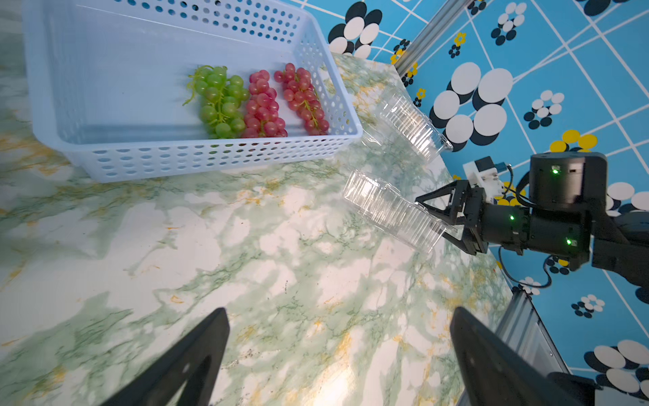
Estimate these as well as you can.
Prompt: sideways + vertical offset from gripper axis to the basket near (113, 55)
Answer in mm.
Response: left by 281 millimetres; up by 101 millimetres

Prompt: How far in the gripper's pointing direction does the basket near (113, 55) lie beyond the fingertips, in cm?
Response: 26.7 centimetres

